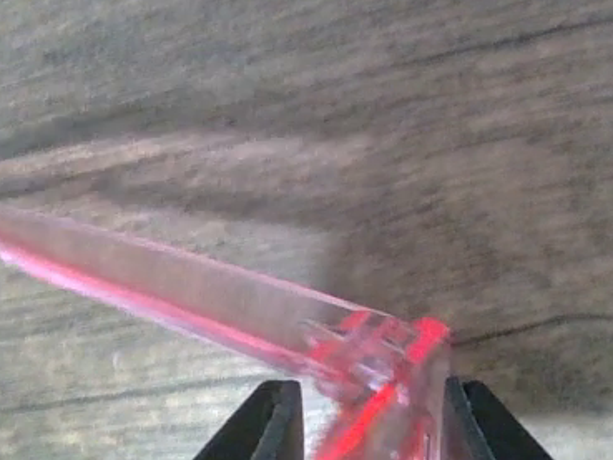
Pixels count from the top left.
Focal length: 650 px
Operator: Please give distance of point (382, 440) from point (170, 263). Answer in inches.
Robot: The distance is about 1.8 in.
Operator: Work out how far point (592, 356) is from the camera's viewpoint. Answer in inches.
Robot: 3.7 in, roughly.
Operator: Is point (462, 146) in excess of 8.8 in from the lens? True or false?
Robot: False
